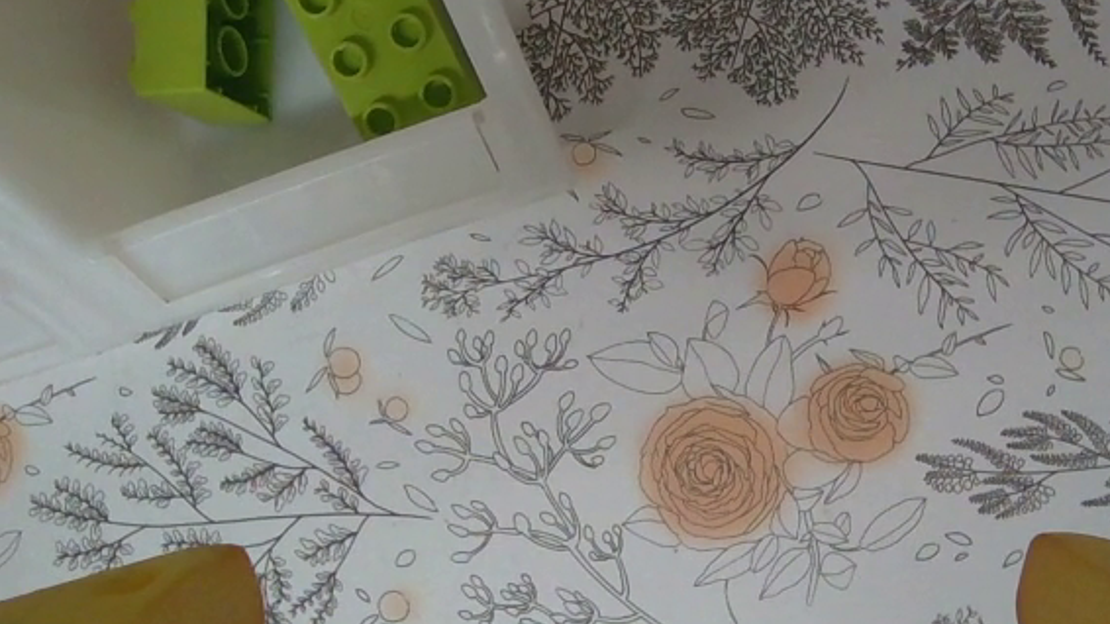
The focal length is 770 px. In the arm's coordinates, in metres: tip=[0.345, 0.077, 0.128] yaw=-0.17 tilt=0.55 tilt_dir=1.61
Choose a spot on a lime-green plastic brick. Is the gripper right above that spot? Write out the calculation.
Lime-green plastic brick: at (204, 2)
Spot straight below the gripper: (690, 459)
Gap right in the picture ≈ -0.115 m
Gap up in the picture ≈ 0.117 m
Picture right, in the arm's axes = (cos(yaw), sin(yaw)) = (cos(-0.17), sin(-0.17)) = (0.986, -0.169)
Picture up, in the arm's axes = (-sin(yaw), cos(yaw)) = (0.169, 0.986)
Move = gap right × picture right + gap up × picture up = -0.115 × (0.986, -0.169) + 0.117 × (0.169, 0.986) = (-0.094, 0.135) m
New position = tip + move = (0.345, 0.077) + (-0.094, 0.135) = (0.251, 0.212) m
Length of the move = √((-0.094)² + 0.135²) = 0.165 m
Lined up (within 0.02 m)? 0.165 ≥ 0.02, so no
